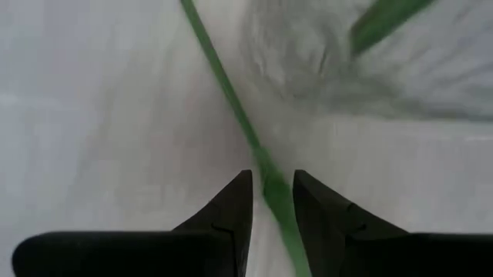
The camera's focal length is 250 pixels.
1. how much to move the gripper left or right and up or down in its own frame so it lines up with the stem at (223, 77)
Left by 0.9 inches, then up by 1.7 inches.
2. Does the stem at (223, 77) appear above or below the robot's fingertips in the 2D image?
Above.
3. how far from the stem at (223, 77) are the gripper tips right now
2.1 inches.
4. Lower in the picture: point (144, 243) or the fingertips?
Point (144, 243).
